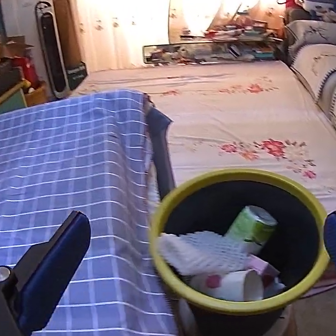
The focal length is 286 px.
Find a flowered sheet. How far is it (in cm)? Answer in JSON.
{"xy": [232, 119], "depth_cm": 157.7}
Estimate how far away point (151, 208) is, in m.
0.429
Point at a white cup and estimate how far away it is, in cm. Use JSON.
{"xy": [232, 286], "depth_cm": 31.4}
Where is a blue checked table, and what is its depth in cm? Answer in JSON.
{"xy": [1, 203], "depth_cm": 31.6}
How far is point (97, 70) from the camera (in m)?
2.835
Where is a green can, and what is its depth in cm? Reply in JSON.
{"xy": [251, 224], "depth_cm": 40.0}
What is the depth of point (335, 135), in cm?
136.7
